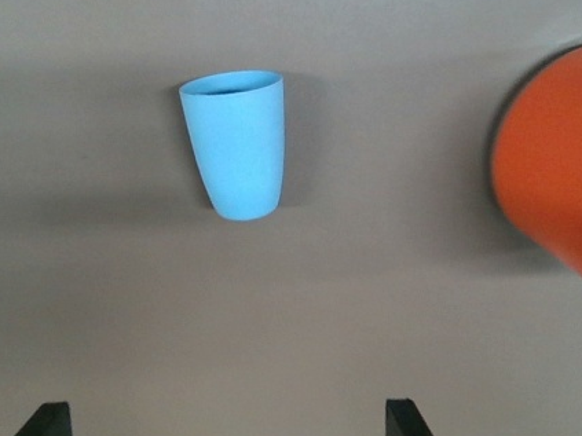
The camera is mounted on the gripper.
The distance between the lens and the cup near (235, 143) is 38 cm.
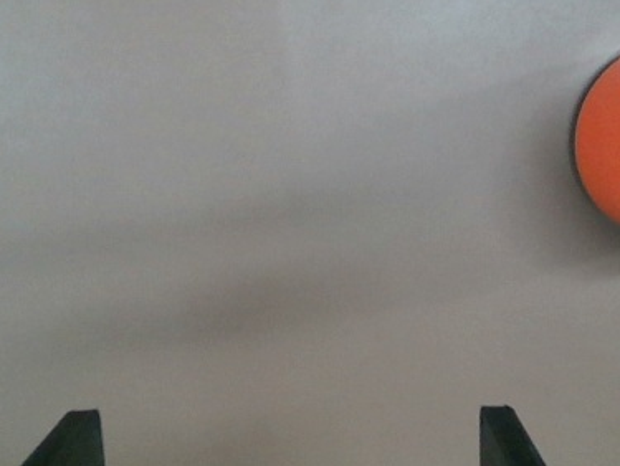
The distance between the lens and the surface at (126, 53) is 61 cm.
